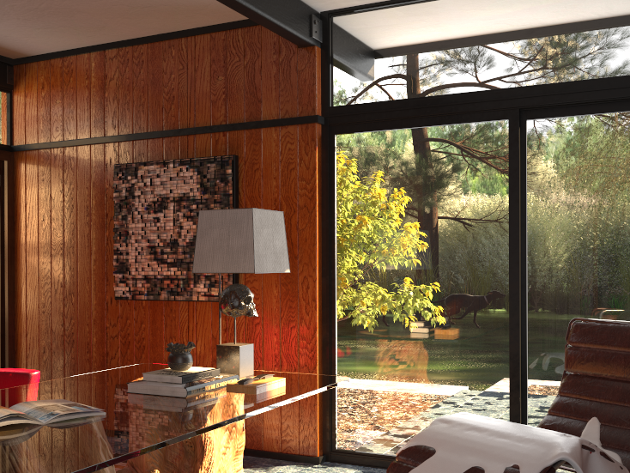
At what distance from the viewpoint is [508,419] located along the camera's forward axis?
12.8ft

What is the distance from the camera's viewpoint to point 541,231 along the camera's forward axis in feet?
12.8

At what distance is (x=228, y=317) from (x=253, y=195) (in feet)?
2.45

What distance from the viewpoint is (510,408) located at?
12.7 ft

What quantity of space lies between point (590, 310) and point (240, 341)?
1.97 meters

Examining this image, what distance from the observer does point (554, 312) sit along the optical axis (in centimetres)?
385

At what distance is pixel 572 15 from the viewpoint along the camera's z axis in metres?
3.82

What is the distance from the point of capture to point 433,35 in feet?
13.6

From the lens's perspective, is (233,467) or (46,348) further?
(46,348)

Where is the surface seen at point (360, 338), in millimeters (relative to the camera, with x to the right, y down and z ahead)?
(258, 575, 4263)

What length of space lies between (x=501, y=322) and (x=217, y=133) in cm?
201

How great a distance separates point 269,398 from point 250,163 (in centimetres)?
204

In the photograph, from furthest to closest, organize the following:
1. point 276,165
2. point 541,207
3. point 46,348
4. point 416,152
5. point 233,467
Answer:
point 46,348
point 276,165
point 416,152
point 541,207
point 233,467

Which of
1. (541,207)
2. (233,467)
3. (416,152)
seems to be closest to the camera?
(233,467)

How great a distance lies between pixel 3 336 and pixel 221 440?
286 centimetres

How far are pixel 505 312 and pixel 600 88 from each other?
119 centimetres

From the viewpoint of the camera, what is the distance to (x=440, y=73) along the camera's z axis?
411 cm

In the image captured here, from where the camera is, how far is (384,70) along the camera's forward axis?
4.25 meters

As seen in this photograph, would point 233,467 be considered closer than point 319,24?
Yes

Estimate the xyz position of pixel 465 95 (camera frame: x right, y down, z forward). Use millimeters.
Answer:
(790, -737, 4030)

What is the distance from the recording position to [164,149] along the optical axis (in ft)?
15.7

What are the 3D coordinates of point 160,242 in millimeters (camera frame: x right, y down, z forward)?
(-959, 38, 4708)

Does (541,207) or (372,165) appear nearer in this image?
(541,207)
